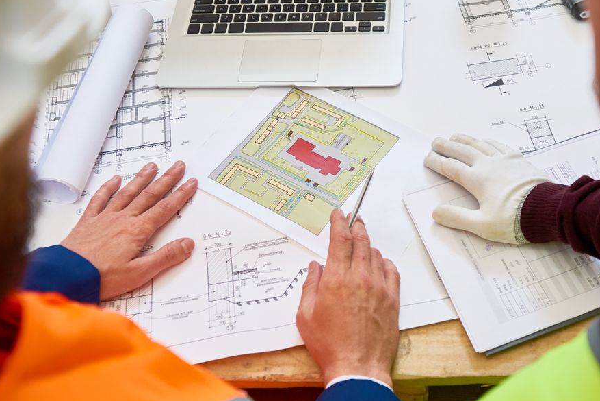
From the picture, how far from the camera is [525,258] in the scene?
106 cm

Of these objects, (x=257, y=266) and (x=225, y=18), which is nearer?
(x=257, y=266)

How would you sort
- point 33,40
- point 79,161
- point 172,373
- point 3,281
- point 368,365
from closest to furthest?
point 33,40 < point 3,281 < point 172,373 < point 368,365 < point 79,161

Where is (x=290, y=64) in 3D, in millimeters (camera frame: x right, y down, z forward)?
(-14, -219, 1330)

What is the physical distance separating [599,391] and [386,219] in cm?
57

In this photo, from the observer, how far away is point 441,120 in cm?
123

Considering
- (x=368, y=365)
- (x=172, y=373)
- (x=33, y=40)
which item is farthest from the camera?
(x=368, y=365)

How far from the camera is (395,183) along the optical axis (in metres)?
1.16

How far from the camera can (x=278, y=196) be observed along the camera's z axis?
1.17m

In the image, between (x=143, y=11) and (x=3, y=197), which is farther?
(x=143, y=11)

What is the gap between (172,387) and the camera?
30.3 inches

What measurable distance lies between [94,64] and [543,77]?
709 millimetres

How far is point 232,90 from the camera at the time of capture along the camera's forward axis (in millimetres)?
1329

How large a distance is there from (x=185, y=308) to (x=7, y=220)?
0.49 metres

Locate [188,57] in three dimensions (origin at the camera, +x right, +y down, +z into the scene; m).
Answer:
(-0.18, -0.23, 1.37)

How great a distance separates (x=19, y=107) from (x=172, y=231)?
639 mm

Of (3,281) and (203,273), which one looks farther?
(203,273)

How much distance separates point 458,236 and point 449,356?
17 centimetres

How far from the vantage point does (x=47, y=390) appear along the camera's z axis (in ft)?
2.20

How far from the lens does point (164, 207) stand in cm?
115

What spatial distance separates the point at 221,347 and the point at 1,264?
448 millimetres

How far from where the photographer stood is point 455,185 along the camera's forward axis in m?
1.13

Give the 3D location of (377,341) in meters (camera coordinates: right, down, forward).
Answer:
(0.09, 0.17, 1.00)
